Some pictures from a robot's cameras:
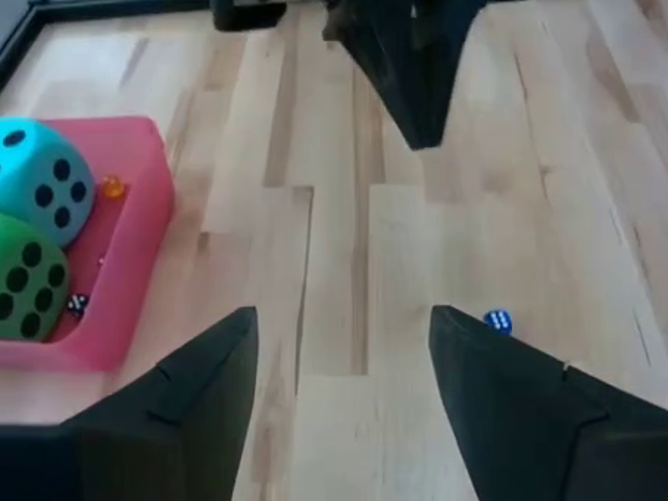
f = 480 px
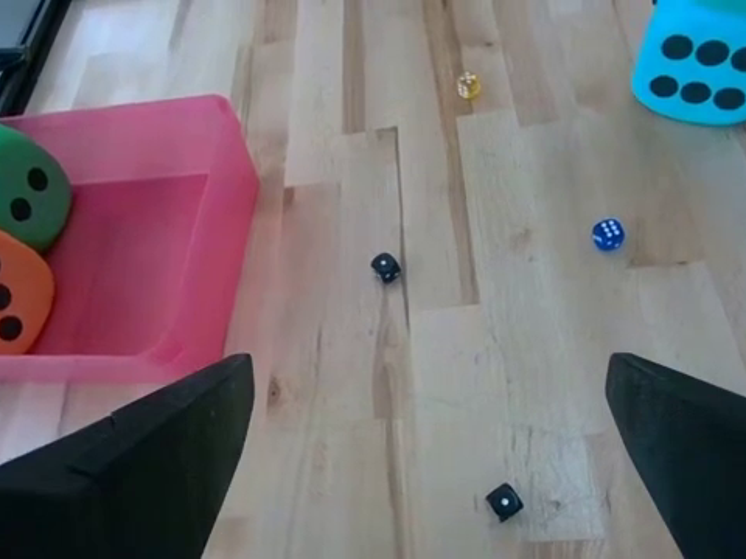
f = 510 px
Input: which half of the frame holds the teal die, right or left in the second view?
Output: right
